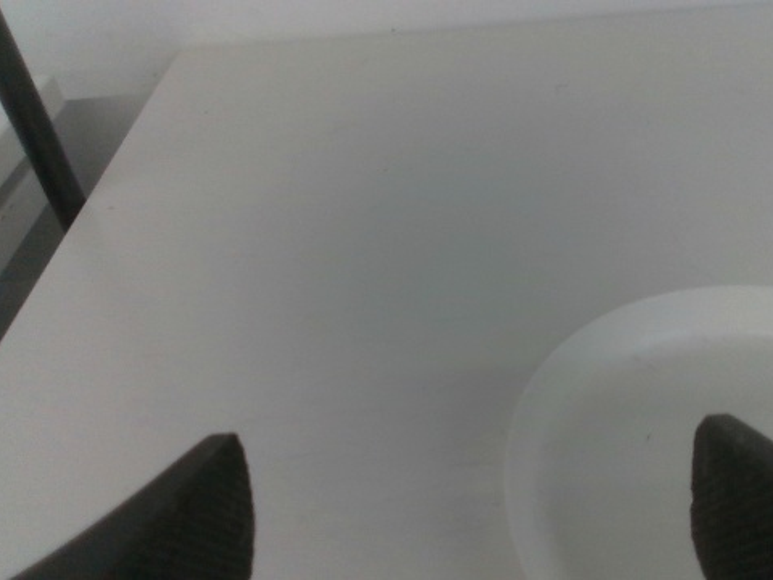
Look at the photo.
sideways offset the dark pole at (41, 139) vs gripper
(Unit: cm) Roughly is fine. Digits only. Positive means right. -22
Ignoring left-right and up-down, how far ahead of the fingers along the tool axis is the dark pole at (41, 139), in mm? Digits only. 292
